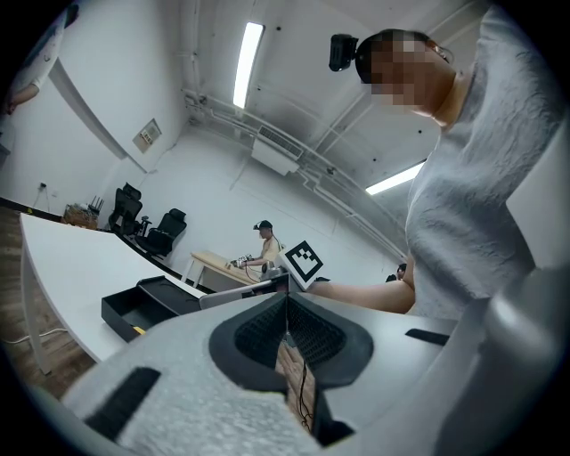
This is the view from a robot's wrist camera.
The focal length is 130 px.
Not the pixel distance, the real one: how far is the spot at (239, 210) from the spot at (243, 175)? I need it in cm. Roughly is fine.
80
For this photo, is the spot at (366, 185) or the spot at (285, 111) closer to the camera?
spot at (285, 111)
Let me check the distance from the spot at (366, 185) to the spot at (285, 111). I need it in cm. Roughly is fine.
256
From the spot at (398, 262), how far is the spot at (326, 123)? I need it in cm. Roughly is fine.
528
